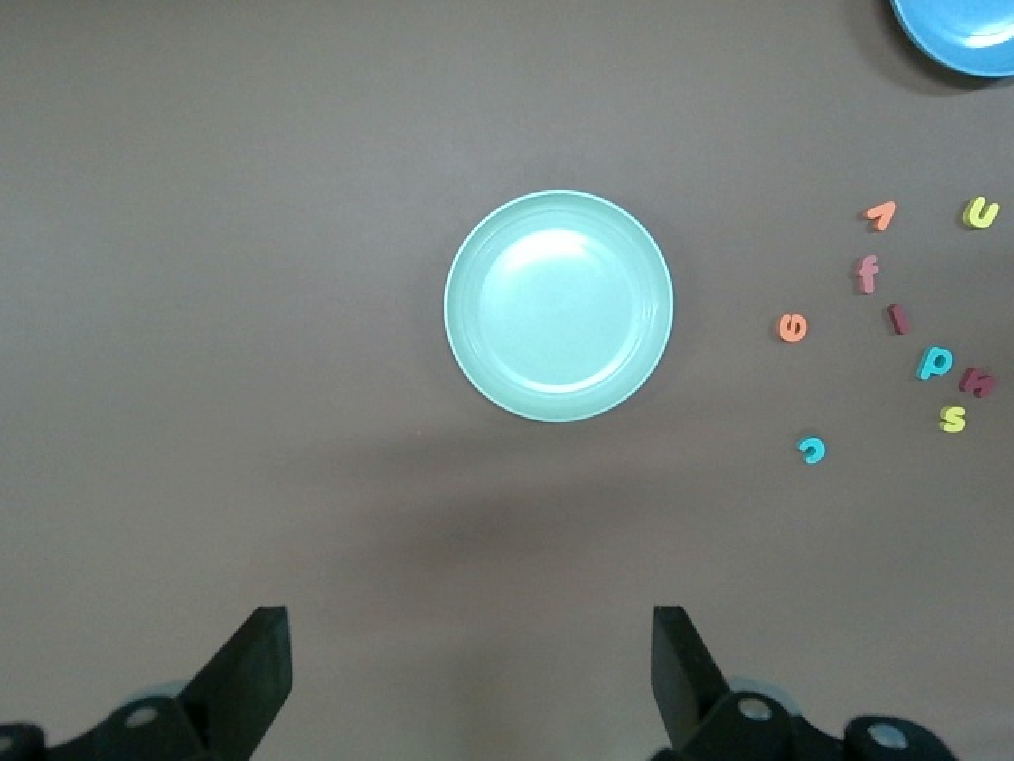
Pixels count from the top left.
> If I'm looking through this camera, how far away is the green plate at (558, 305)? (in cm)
~54 cm
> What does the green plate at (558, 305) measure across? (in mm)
~197 mm
